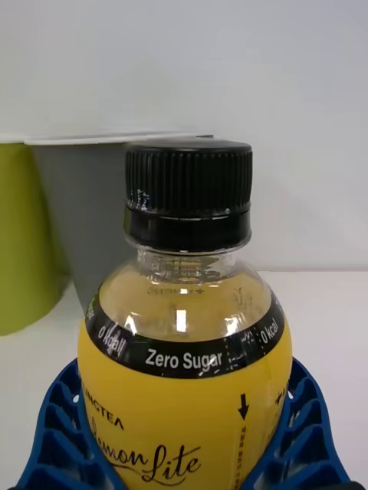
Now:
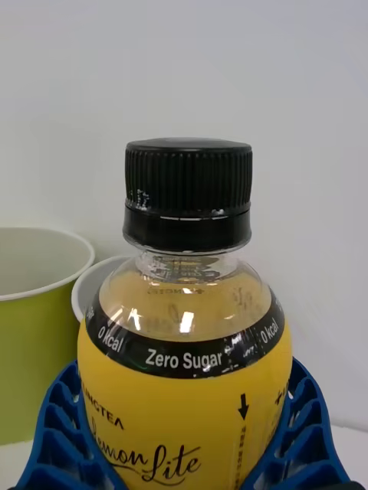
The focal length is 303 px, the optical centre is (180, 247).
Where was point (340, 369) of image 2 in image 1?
[302, 214]
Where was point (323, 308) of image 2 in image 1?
[273, 153]
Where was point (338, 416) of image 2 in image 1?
[311, 264]
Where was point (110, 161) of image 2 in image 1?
[40, 45]
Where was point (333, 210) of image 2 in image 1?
[258, 45]
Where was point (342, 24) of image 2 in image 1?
out of view
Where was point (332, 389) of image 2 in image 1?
[300, 237]
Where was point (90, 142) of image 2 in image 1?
[13, 26]
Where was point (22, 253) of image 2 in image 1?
out of view
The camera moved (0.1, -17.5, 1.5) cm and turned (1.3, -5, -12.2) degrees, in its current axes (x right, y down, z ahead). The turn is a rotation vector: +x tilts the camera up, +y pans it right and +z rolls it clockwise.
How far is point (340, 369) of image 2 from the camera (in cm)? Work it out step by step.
Same point in image 1: (302, 214)
Lens distortion: small
With the camera's turn undone = (302, 214) rotated by (-1.3, 5, 12.2) degrees = (337, 250)
Disparity in y = 250 − 369 = -119 px
Pixels from centre = 250 − 247 = 3 px
Depth = (focal length × move down − pixels from centre × move ahead) / disparity = (303 × (-17.5) − 3 × 1.5) / (-119) = (-5302.5 − 4.5) / (-119) = -5307 / (-119) = 44.6 cm
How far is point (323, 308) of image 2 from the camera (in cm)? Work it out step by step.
Same point in image 1: (273, 153)
Lens distortion: small
With the camera's turn undone = (273, 153) rotated by (-1.3, 5, 12.2) degrees = (320, 183)
Disparity in y = 183 − 308 = -125 px
Pixels from centre = 183 − 247 = -64 px
Depth = (focal length × move down − pixels from centre × move ahead) / disparity = (303 × (-17.5) − (-64) × 1.5) / (-125) = (-5302.5 − (-96)) / (-125) = -5206.5 / (-125) = 41.7 cm
